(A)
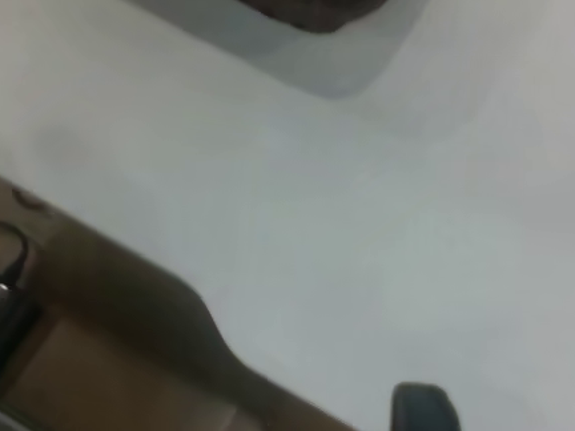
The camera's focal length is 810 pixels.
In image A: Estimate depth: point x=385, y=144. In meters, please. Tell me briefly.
The depth is 0.49 m.
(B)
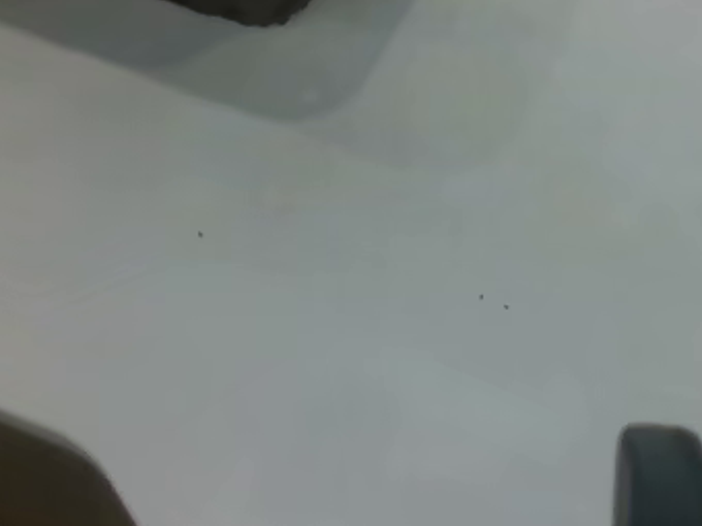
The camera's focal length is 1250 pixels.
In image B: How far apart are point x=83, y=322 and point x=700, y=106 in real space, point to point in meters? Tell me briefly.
Looks like 0.25 m.
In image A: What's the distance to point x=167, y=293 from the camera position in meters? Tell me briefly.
Point x=167, y=293 sits about 1.36 m away.
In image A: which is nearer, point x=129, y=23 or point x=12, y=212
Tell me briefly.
Point x=129, y=23 is closer.
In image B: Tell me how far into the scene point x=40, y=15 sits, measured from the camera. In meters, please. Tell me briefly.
That's 0.51 m.
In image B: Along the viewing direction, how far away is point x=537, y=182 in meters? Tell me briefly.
I'd say 0.48 m.
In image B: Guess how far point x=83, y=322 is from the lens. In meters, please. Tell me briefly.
Its depth is about 0.45 m.
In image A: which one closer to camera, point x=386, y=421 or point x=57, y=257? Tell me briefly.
Looks like point x=386, y=421.
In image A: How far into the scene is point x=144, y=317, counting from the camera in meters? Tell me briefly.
1.35 m, roughly.
